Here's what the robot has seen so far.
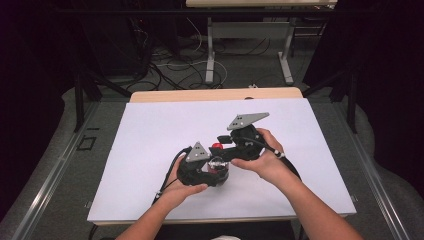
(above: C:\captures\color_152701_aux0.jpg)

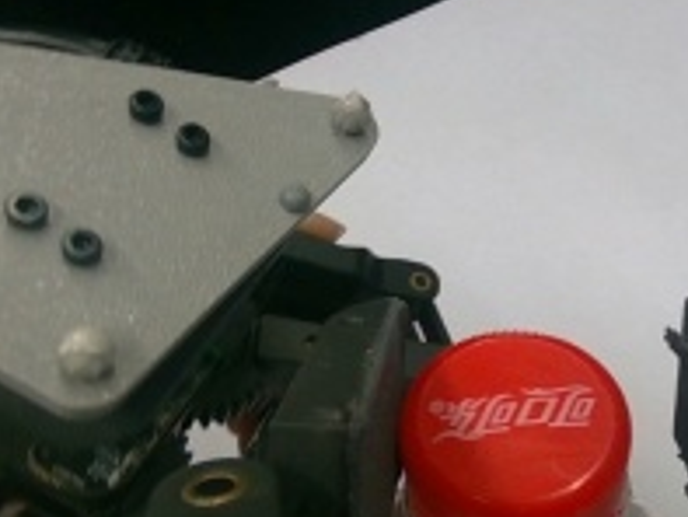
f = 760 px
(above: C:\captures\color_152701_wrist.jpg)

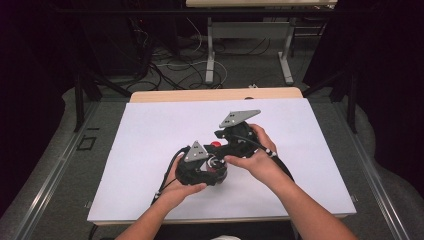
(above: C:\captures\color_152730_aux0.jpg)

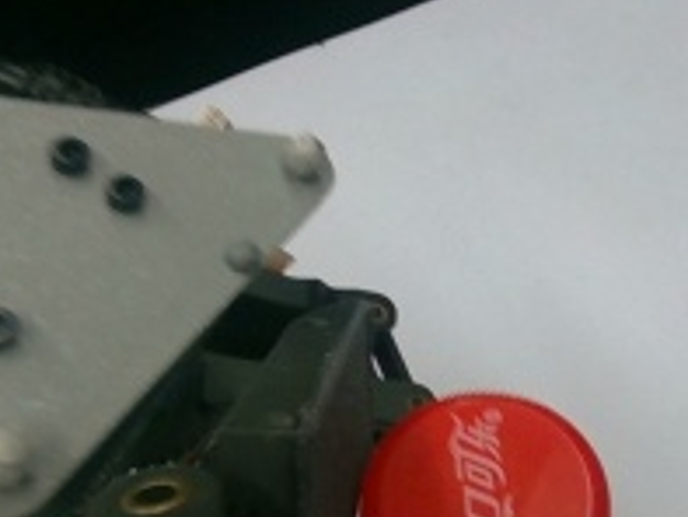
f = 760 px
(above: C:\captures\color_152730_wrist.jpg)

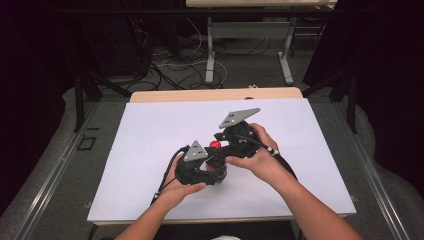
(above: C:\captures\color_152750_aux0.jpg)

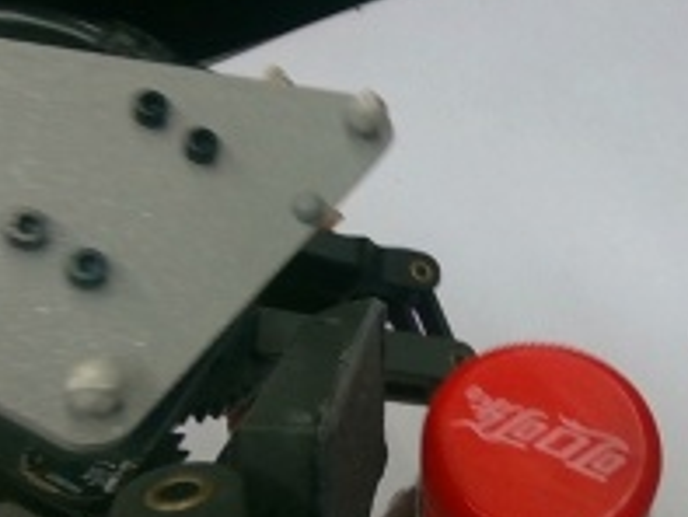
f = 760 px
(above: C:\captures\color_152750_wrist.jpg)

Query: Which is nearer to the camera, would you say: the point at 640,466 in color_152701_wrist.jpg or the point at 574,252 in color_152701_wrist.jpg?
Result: The point at 640,466 in color_152701_wrist.jpg.
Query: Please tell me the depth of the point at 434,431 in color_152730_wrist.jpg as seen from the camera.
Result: Roughly 89 mm.
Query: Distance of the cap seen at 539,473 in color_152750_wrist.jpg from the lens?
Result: Roughly 81 mm.
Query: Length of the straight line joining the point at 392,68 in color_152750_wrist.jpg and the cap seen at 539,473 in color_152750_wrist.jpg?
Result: Roughly 389 mm.
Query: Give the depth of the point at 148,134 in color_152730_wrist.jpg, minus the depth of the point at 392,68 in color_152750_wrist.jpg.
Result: -356 mm.
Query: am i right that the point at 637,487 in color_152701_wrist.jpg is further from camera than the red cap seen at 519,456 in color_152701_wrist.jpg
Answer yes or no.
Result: Yes.
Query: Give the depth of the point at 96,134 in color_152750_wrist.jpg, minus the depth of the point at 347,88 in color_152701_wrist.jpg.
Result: -388 mm.
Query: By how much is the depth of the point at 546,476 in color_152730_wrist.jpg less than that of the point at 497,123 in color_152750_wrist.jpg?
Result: 322 mm.
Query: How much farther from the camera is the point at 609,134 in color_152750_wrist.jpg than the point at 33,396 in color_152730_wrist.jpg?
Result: 311 mm.
